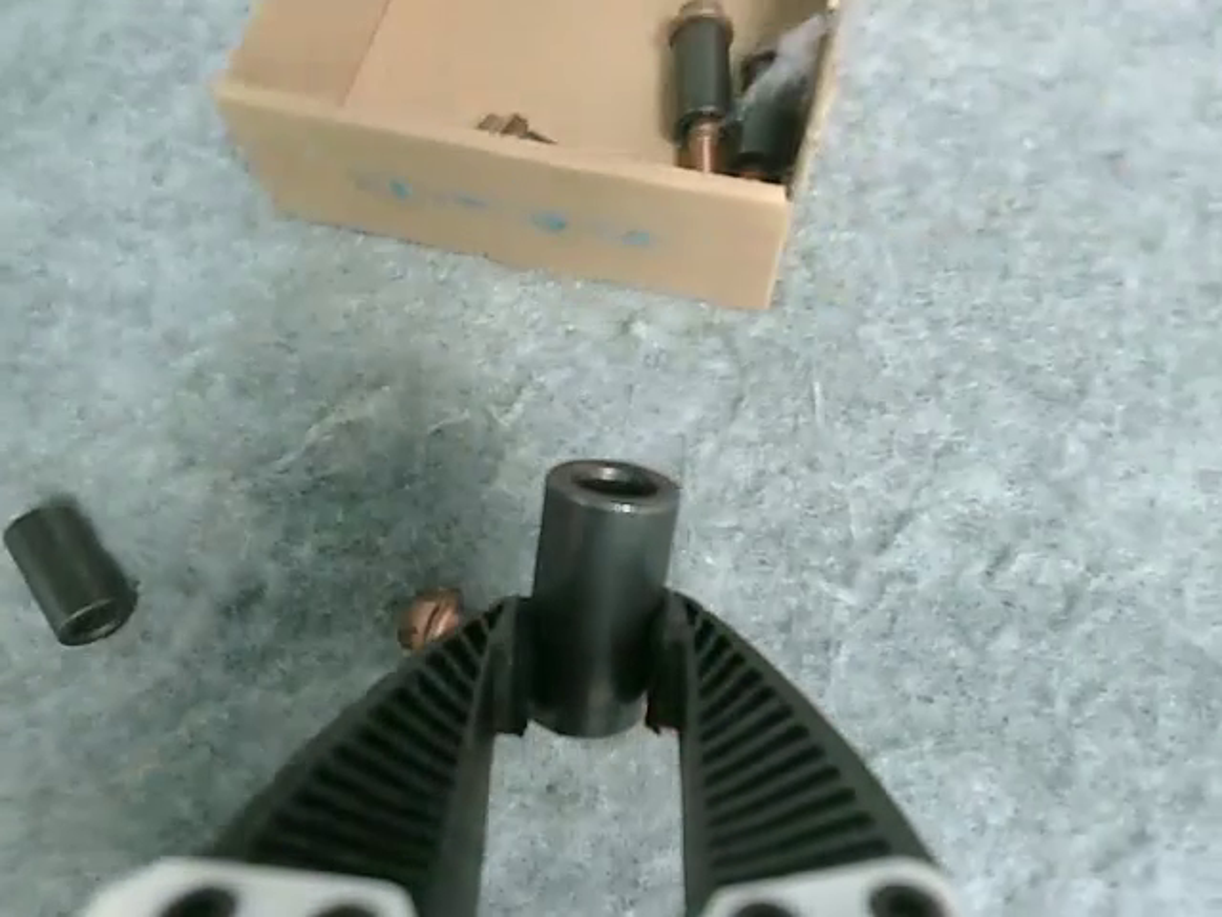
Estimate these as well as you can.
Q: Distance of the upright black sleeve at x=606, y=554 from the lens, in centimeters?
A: That's 12.0 cm.
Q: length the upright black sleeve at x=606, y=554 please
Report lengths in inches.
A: Probably 1.6 in.
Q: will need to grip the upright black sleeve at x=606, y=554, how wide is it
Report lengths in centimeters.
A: It measures about 1.9 cm.
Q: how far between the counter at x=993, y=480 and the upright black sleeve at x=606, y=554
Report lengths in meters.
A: ~0.144 m
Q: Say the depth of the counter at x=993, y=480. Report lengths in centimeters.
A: I'd say 22.5 cm.
